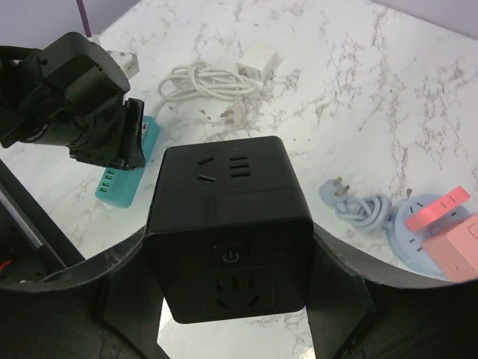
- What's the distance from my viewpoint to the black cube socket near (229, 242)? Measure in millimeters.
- The black cube socket near (229, 242) sits about 99 millimeters away.
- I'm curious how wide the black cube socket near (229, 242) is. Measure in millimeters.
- My estimate is 57 millimeters.
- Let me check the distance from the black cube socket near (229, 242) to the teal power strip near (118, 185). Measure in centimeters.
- They're about 38.4 centimeters apart.
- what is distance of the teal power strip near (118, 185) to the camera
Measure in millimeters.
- The camera is 440 millimeters from the teal power strip near (118, 185).
